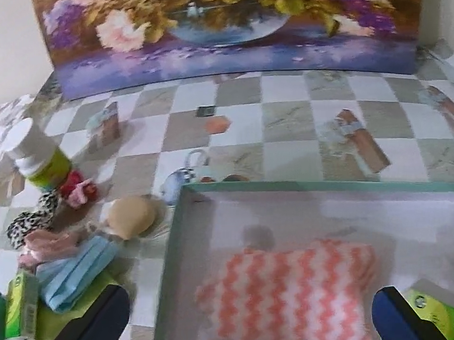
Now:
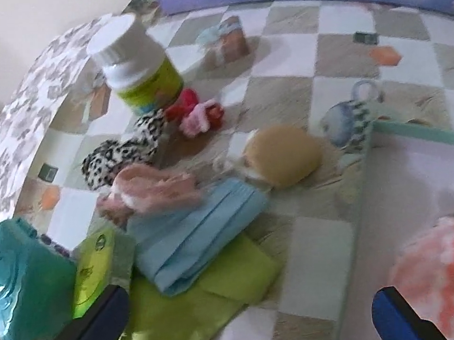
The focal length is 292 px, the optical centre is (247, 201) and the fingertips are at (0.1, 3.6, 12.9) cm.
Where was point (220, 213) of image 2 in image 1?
[86, 259]
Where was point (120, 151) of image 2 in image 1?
[29, 221]
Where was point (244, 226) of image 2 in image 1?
[103, 267]
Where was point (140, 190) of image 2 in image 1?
[38, 247]
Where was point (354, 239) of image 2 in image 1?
[163, 273]
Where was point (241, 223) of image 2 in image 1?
[101, 265]
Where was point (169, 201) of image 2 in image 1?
[55, 253]
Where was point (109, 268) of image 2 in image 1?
[23, 297]
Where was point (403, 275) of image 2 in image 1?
[205, 293]
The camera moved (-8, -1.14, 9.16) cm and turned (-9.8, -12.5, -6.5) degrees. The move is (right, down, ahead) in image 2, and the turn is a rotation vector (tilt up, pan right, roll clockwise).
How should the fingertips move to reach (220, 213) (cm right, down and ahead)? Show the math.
Match in image 1: (86, 259)
Lens distortion: too large to triangulate
Estimated depth: about 18.1 cm
Right of the camera = (x - centre x) * depth / focal length = (220 - 247) * 18.1 / 292 = -1.7 cm
Down from the camera = (y - centre y) * depth / focal length = (213 - 201) * 18.1 / 292 = 0.7 cm
From the fingertips = (right, down, depth) - fingertips = (-1.7, 0.7, 18.1) - (0.1, 3.6, 12.9) = (-1.8, -2.9, 5.2) cm
Between the fingers? no
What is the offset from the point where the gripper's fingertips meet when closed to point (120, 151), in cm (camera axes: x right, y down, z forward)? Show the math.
Match in image 1: (29, 221)
Lens distortion: too large to triangulate
Estimated depth: about 20.9 cm
Right of the camera: about -9.8 cm
Down from the camera: about -3.9 cm
From the fingertips = (right, down, depth) - fingertips = (-9.8, -3.9, 20.9) - (0.1, 3.6, 12.9) = (-9.9, -7.5, 8.0) cm
Between the fingers? no
